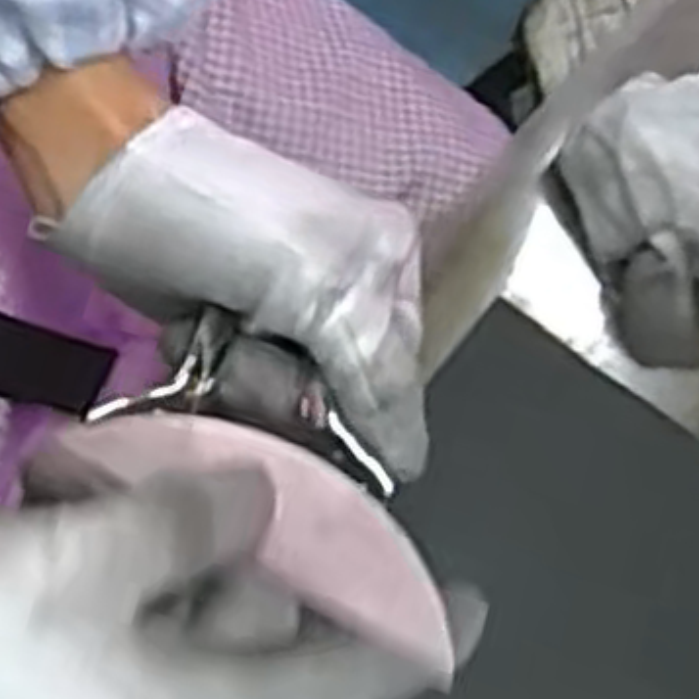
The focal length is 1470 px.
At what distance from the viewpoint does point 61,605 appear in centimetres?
28.3

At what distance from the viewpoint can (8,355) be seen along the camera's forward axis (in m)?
0.450

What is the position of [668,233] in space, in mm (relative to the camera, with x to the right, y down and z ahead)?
(99, -36, 448)

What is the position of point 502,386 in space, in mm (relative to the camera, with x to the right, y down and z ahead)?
(52, 12, 495)

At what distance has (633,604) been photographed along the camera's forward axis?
493mm

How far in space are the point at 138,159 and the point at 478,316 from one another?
16.9cm

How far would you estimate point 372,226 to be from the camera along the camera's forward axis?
0.373 meters

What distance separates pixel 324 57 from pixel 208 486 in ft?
1.051

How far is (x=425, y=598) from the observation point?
33.1cm

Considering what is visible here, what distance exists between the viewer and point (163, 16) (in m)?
0.370

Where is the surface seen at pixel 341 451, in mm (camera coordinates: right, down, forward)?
(-2, 24, 354)

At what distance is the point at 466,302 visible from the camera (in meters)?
0.497

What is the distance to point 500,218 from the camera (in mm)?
510

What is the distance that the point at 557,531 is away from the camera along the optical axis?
496 mm
